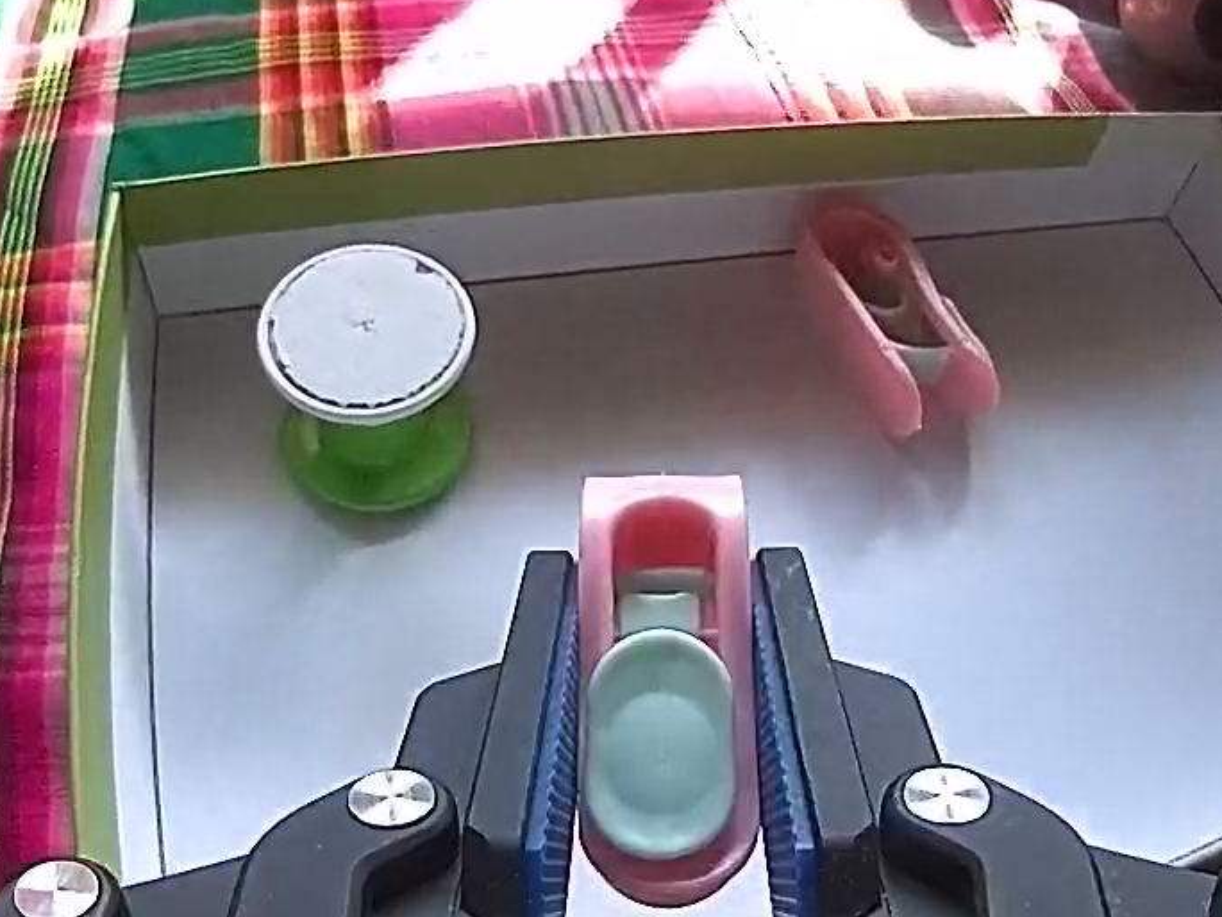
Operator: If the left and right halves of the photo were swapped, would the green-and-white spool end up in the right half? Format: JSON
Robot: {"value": "yes"}
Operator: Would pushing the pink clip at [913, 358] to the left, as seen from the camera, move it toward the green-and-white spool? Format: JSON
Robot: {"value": "yes"}
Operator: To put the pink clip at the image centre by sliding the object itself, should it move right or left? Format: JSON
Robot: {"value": "left"}
